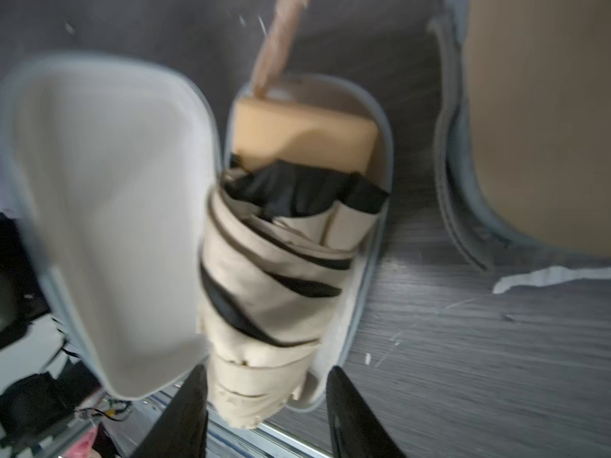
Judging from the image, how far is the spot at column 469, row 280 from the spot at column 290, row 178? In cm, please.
8.6
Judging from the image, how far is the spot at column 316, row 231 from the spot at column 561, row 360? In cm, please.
10.6
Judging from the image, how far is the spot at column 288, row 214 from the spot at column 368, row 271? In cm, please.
6.3
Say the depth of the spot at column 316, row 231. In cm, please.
9.7
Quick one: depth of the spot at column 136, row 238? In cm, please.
11.5
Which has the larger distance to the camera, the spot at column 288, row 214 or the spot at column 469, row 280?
spot at column 469, row 280
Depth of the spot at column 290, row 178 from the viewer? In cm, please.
9.0
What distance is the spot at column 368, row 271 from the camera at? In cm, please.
13.7
